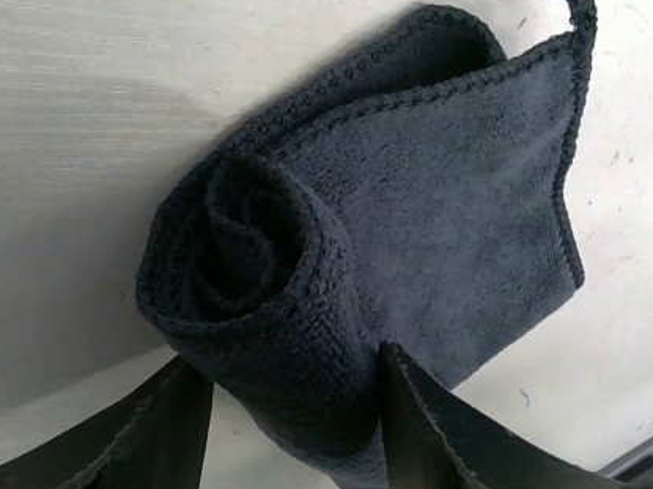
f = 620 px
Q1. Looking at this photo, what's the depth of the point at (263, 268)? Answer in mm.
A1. ~123 mm.

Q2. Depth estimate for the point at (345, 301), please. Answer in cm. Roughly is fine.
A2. ~13 cm.

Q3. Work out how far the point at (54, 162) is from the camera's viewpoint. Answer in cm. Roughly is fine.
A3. ~12 cm.

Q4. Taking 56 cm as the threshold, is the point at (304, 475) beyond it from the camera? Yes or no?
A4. No.

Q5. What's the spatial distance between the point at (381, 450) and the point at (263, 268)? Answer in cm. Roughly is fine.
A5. ~7 cm.

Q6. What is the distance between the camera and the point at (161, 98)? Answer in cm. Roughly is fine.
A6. ~12 cm.

